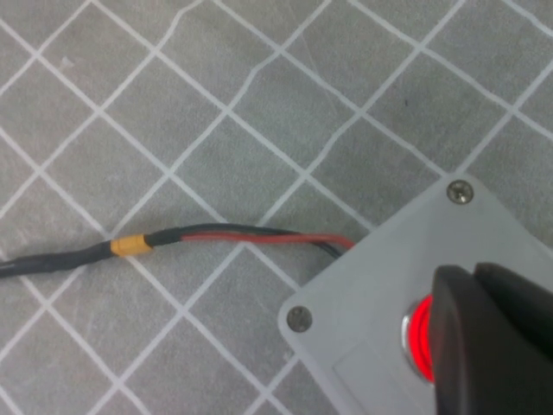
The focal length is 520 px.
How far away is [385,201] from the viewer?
21.7 cm

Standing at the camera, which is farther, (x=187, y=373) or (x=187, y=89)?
(x=187, y=89)

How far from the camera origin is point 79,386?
0.729 ft

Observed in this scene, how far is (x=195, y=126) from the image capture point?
24.0 cm

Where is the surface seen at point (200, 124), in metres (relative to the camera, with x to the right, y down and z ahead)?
(-0.032, -0.041, 0.240)

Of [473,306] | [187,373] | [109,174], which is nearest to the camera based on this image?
[473,306]

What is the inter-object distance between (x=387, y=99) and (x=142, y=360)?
0.15 m

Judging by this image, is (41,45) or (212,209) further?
(41,45)

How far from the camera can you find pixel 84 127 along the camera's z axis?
249 mm

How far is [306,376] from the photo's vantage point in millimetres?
207

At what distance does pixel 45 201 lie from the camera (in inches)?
9.60

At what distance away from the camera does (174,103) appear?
245mm

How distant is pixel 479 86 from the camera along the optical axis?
224mm

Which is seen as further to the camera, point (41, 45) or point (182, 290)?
point (41, 45)

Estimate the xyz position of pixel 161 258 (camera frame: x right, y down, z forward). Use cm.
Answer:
(-4.8, 2.0, 22.9)

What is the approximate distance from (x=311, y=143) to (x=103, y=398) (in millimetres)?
139

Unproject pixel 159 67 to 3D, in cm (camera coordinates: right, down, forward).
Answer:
(-5.3, -7.0, 25.0)

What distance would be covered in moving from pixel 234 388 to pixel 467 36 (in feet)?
0.59

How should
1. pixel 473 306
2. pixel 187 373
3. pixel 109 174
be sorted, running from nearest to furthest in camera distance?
pixel 473 306, pixel 187 373, pixel 109 174

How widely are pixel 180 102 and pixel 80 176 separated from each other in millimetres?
58

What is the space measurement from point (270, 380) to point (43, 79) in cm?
18.0

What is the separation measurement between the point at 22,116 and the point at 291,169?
136 millimetres

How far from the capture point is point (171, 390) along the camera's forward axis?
0.21 meters
